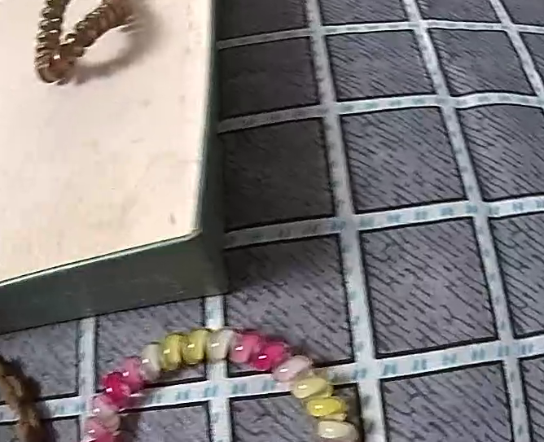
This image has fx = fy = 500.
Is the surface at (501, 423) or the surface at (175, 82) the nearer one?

the surface at (501, 423)

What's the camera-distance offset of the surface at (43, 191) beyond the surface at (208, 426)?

4.1 cm

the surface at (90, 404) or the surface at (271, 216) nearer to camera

the surface at (90, 404)

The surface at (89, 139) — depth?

17.0 cm

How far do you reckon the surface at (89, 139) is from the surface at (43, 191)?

2.4 cm

